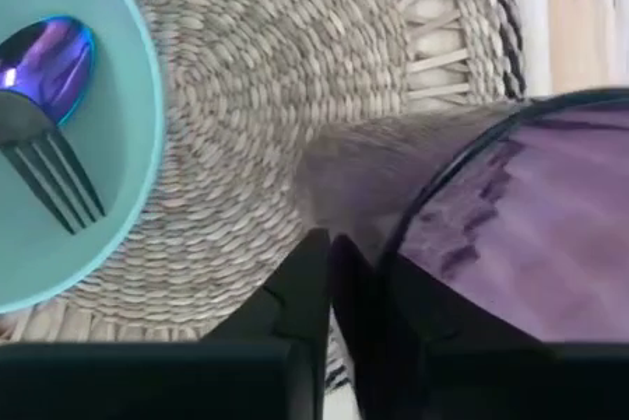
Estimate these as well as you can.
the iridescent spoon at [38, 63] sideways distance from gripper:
left by 4.9 inches
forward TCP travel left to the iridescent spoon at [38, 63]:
4.1 inches
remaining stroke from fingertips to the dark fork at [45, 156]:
3.7 inches
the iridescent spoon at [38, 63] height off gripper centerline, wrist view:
up by 1.2 inches
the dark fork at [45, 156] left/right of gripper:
left
